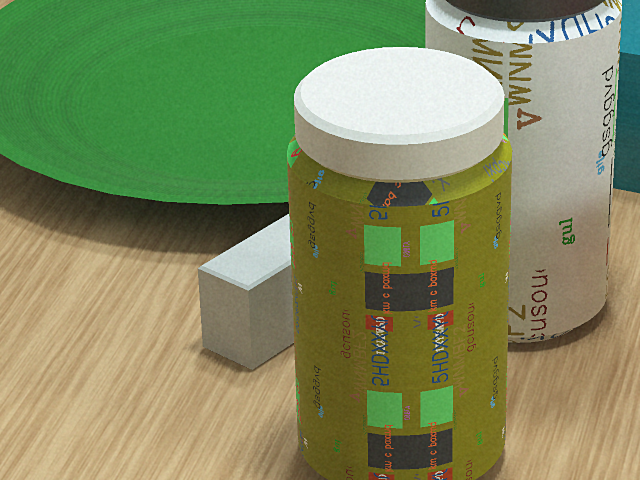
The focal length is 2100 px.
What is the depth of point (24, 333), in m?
0.729
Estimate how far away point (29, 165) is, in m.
0.786
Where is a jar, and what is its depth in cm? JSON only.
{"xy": [400, 265], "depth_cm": 59.2}
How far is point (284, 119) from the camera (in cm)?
85.4
